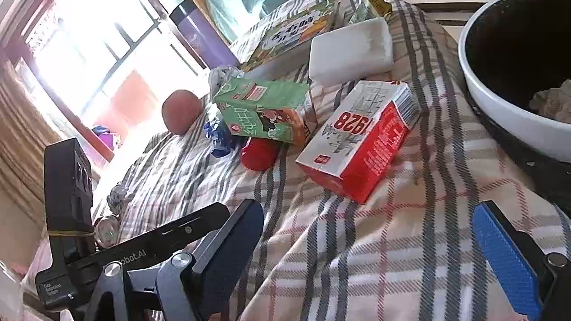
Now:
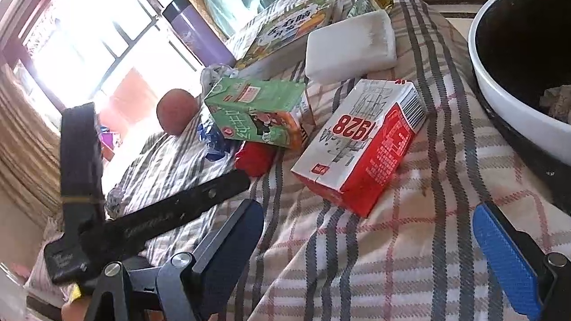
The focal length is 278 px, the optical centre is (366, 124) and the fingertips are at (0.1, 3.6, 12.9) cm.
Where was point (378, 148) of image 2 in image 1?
[374, 141]
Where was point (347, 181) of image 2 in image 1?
[347, 168]
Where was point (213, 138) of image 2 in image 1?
[219, 135]
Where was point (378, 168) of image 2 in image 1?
[374, 159]
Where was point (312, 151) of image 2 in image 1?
[314, 145]
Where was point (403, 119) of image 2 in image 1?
[397, 116]
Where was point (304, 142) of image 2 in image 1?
[307, 138]
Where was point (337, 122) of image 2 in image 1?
[338, 118]
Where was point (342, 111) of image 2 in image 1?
[342, 109]
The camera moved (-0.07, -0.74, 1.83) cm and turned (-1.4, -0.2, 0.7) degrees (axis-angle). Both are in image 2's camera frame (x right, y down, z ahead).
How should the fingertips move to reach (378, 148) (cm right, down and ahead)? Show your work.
In image 1: (374, 141)
Lens distortion: small
Without the rotation = (374, 141) rotated by (1.4, 0.2, -0.7) degrees = (375, 134)
Shift in y = 134 - 148 = -14 px
Pixels from centre = 134 - 124 = 10 px
Depth = (focal length * move down - pixels from centre * move ahead) / shift = (278 * (-0.74) - 10 * 1.83) / (-14) = (-205.72 - 18.3) / (-14) = -224.02 / (-14) = 16.0 cm
Right of the camera = (x - centre x) * depth / focal length = (378 - 366) * 16.0 / 278 = 0.7 cm
Down from the camera = (y - centre y) * depth / focal length = (148 - 124) * 16.0 / 278 = 1.4 cm
From the fingertips = (right, down, depth) - fingertips = (0.7, 1.4, 16.0) - (0.1, 3.6, 12.9) = (0.6, -2.2, 3.1) cm
Between the fingers? no
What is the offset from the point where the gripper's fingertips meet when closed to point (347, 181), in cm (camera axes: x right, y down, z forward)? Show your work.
In image 1: (347, 168)
Lens distortion: small
Without the rotation = (347, 168) rotated by (1.4, 0.2, -0.7) degrees = (349, 161)
Shift in y = 161 - 181 = -20 px
Pixels from centre = 161 - 124 = 37 px
Depth = (focal length * move down - pixels from centre * move ahead) / shift = (278 * (-0.74) - 37 * 1.83) / (-20) = (-205.72 - 67.71) / (-20) = -273.43 / (-20) = 13.7 cm
Right of the camera = (x - centre x) * depth / focal length = (347 - 366) * 13.7 / 278 = -0.9 cm
Down from the camera = (y - centre y) * depth / focal length = (181 - 124) * 13.7 / 278 = 2.8 cm
From the fingertips = (right, down, depth) - fingertips = (-0.9, 2.8, 13.7) - (0.1, 3.6, 12.9) = (-1.0, -0.8, 0.8) cm
Between the fingers? maybe
